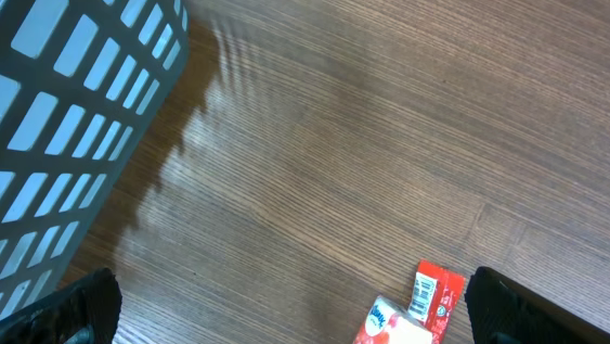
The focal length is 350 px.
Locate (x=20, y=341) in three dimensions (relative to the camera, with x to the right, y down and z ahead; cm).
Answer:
(-5.1, 3.0, 6.2)

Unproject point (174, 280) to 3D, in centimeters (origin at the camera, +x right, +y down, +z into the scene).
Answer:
(-10.3, 8.6, 27.8)

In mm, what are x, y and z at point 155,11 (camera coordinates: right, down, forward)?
(-84, -90, 192)

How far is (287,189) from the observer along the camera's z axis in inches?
11.22

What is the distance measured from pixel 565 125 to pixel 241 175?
27.0 cm

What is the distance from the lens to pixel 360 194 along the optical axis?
286mm

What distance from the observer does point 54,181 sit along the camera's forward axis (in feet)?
0.588

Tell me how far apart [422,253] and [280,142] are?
0.472 feet

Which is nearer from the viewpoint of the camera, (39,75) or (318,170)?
(39,75)

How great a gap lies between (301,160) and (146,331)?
0.598 feet

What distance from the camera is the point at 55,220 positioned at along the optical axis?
0.203 meters

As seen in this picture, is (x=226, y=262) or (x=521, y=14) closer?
(x=226, y=262)

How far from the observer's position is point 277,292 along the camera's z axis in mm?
278

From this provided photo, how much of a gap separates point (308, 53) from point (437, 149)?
13.3 cm

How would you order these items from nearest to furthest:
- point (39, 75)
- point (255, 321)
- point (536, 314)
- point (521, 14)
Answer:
point (536, 314), point (39, 75), point (255, 321), point (521, 14)

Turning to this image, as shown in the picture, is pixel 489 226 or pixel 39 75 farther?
pixel 489 226

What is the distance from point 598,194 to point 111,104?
36.5 cm

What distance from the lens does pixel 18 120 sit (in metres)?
0.133

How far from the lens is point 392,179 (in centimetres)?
28.7

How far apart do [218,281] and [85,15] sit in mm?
206

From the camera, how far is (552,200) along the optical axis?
288 mm

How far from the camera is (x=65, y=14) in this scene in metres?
0.129

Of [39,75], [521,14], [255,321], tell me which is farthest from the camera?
[521,14]
